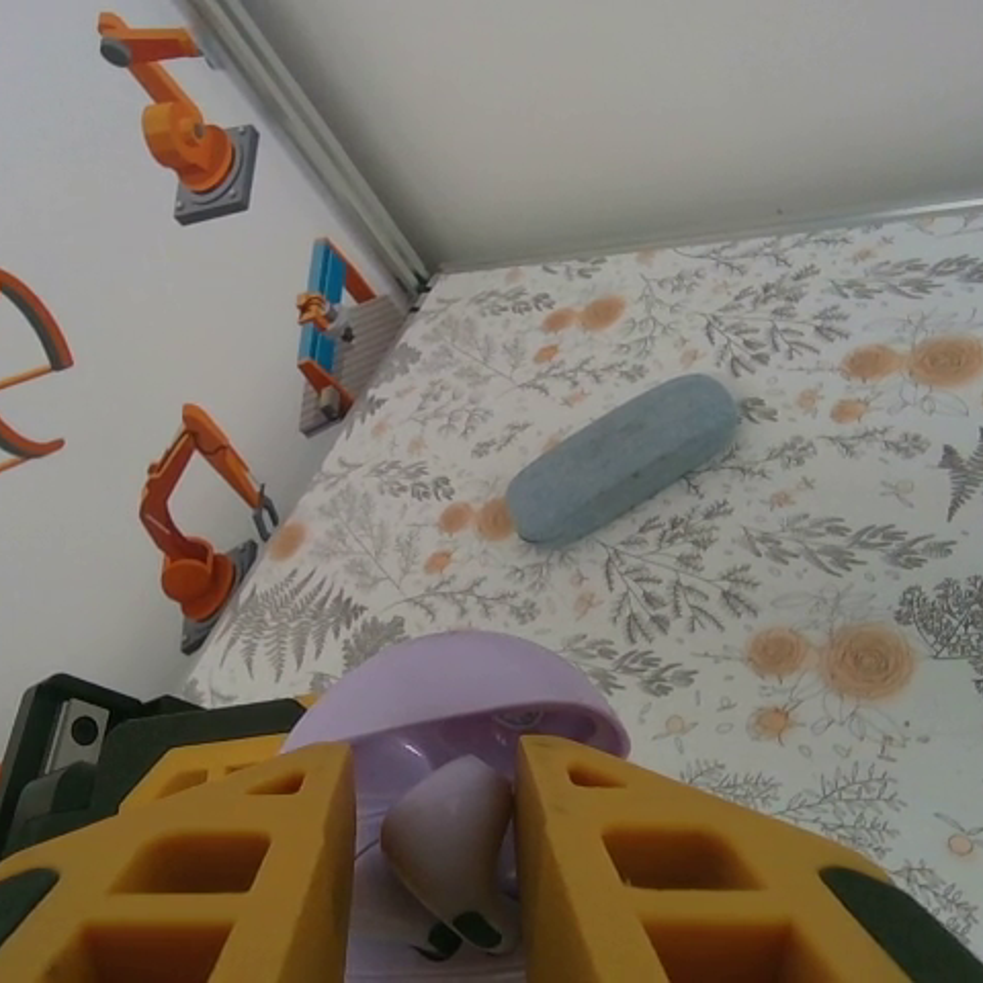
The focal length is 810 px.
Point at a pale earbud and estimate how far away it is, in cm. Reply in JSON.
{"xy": [449, 844], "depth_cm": 9.1}
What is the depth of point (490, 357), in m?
0.713
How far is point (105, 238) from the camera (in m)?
0.674
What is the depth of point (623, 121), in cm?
66.3
